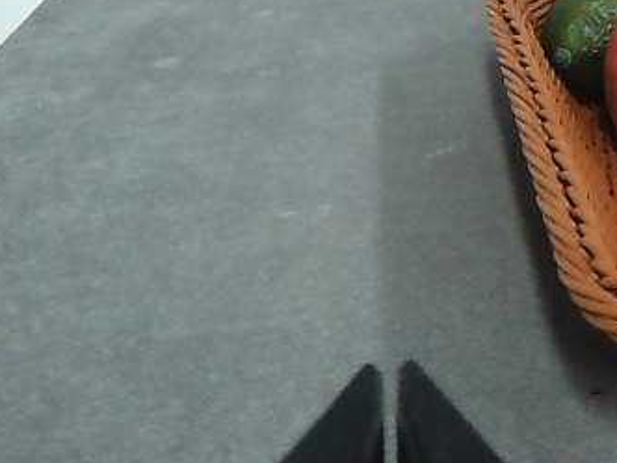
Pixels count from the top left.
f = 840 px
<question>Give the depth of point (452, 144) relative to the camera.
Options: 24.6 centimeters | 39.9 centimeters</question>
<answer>39.9 centimeters</answer>
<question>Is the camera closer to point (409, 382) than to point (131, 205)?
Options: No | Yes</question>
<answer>Yes</answer>
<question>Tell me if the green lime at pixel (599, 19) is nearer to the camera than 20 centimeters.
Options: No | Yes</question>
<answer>No</answer>
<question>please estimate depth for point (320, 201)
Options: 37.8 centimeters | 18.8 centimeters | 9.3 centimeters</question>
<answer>37.8 centimeters</answer>
